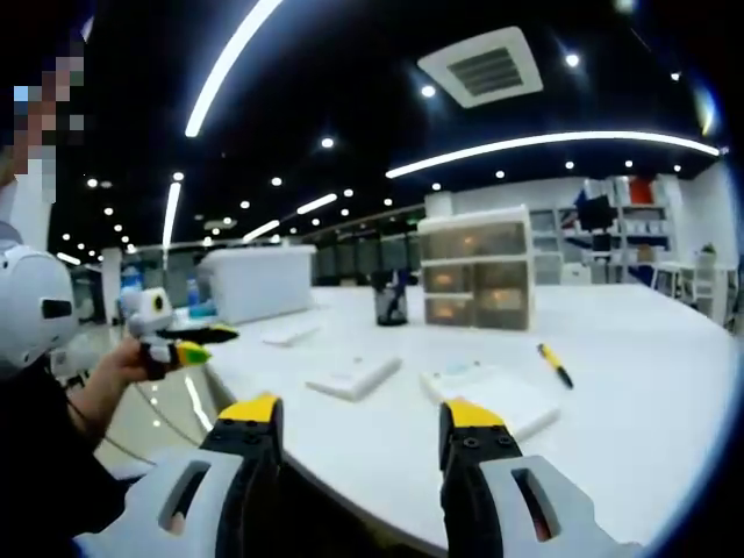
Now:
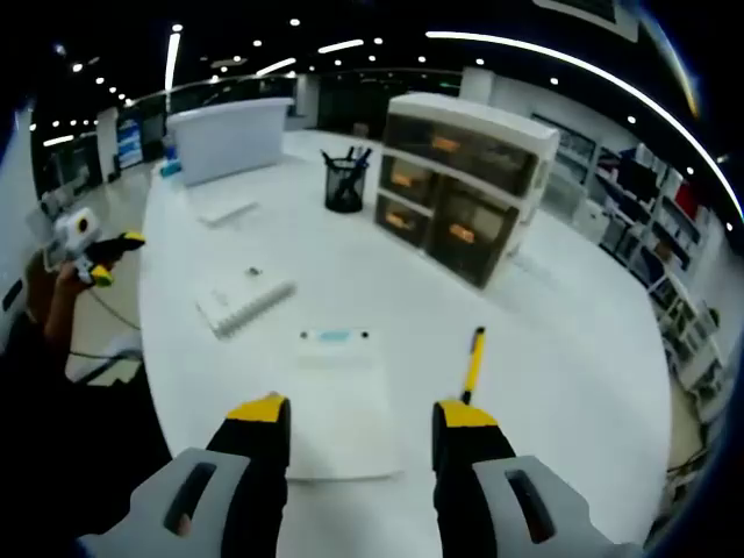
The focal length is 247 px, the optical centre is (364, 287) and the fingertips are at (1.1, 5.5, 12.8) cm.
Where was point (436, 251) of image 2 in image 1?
[482, 322]
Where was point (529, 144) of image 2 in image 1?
[515, 217]
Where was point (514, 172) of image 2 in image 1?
[513, 239]
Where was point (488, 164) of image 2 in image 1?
[496, 242]
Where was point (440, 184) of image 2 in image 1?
[471, 270]
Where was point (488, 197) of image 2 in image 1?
[504, 263]
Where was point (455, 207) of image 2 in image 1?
[485, 282]
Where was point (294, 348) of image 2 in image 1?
[432, 384]
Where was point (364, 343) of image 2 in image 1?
[480, 368]
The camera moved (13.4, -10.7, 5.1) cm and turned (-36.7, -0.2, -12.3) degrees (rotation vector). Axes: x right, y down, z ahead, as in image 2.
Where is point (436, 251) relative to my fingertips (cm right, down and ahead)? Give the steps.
Match in image 1: (482, 322)
Lens distortion: too large to triangulate
Depth ≈ 34.5 cm
Right of the camera ≈ 10.4 cm
Down from the camera ≈ -5.2 cm
Offset = (right, down, depth) - fingertips = (10.4, -5.2, 34.5) - (1.1, 5.5, 12.8) = (9.3, -10.7, 21.7) cm
Between the fingers? no
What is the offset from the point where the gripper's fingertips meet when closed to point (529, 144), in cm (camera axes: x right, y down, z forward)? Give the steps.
Match in image 1: (515, 217)
Lens distortion: too large to triangulate
Depth ≈ 18.3 cm
Right of the camera ≈ 17.3 cm
Down from the camera ≈ -15.0 cm
Offset = (right, down, depth) - fingertips = (17.3, -15.0, 18.3) - (1.1, 5.5, 12.8) = (16.2, -20.5, 5.5) cm
Between the fingers? no
